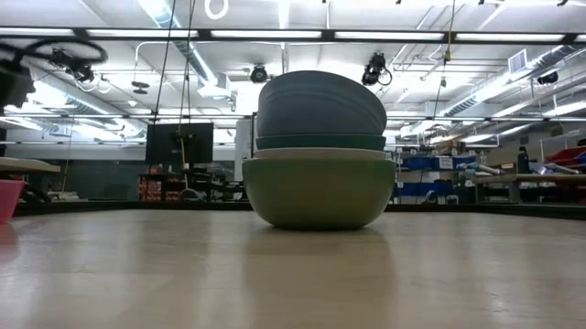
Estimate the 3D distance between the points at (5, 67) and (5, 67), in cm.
0.1
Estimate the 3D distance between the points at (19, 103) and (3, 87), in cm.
3.2
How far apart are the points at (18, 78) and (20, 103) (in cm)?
3.3
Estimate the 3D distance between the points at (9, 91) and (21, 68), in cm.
4.8
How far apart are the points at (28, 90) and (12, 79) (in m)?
0.034
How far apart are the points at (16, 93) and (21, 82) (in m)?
0.011
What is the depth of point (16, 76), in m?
0.262
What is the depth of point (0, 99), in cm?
25.8
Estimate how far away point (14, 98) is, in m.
0.273
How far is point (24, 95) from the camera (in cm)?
28.7
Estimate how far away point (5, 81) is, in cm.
25.7
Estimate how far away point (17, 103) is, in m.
0.283
